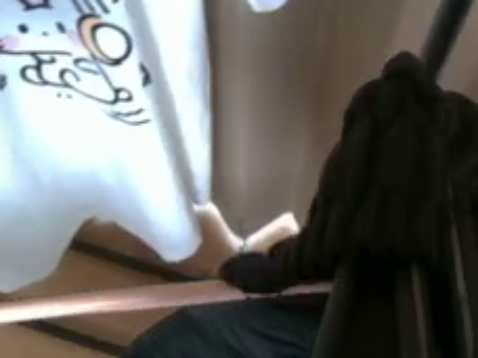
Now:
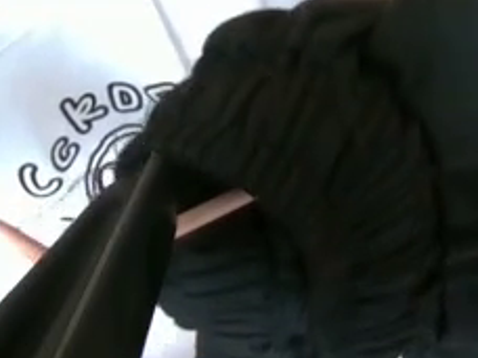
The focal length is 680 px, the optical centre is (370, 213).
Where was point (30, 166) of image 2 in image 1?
out of view
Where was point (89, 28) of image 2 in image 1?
out of view
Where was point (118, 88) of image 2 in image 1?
out of view
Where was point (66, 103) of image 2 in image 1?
out of view
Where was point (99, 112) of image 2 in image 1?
out of view
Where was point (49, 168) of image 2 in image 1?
out of view
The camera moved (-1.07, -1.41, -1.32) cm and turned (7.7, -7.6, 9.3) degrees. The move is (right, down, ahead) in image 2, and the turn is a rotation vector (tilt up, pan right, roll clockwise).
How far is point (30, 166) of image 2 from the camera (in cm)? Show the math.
Same point in image 1: out of view, so can't triangulate
Depth by eye: about 55.0 cm
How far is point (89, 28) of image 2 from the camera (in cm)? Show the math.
Same point in image 1: out of view, so can't triangulate
Depth by eye: about 49.9 cm
